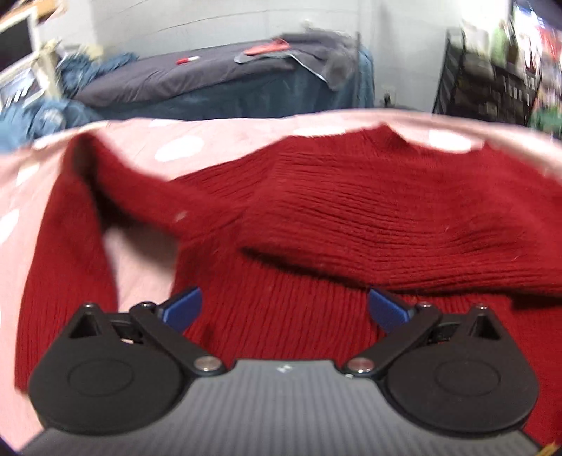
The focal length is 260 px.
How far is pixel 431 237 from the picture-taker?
0.177 meters

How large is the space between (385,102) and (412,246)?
4.441 feet

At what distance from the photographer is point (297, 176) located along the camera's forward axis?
21.3cm

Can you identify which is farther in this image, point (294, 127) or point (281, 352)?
point (294, 127)

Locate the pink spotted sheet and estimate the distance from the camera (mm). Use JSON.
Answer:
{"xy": [147, 140], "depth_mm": 374}

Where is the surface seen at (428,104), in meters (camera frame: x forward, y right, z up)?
(1.172, 0.785, 0.689)

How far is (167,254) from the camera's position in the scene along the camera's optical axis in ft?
0.704

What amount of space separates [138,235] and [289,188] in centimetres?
15.3

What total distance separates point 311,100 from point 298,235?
27.44 inches

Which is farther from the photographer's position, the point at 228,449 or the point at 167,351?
the point at 167,351

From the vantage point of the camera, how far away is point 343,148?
0.885ft

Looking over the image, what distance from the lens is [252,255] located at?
188mm

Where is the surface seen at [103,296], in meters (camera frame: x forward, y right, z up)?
(0.178, -0.151, -0.055)

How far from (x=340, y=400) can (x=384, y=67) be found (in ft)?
4.939

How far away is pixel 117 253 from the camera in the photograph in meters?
0.214

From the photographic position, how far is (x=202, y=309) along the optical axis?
0.170 meters

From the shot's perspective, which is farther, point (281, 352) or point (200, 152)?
point (200, 152)

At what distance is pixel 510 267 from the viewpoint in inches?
5.41
